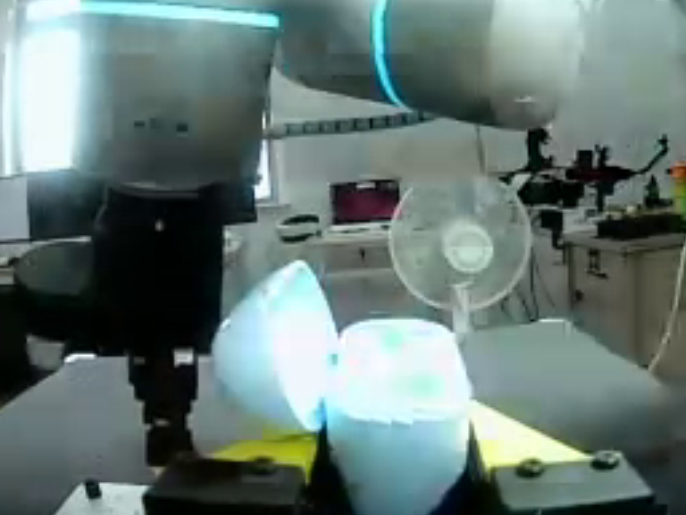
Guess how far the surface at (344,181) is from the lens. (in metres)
about 2.751m
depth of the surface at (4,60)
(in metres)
about 2.676m
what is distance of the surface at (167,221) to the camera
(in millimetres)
about 252mm
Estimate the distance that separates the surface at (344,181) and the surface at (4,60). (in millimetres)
about 2100mm
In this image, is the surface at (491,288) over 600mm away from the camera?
yes
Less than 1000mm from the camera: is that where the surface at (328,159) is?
no
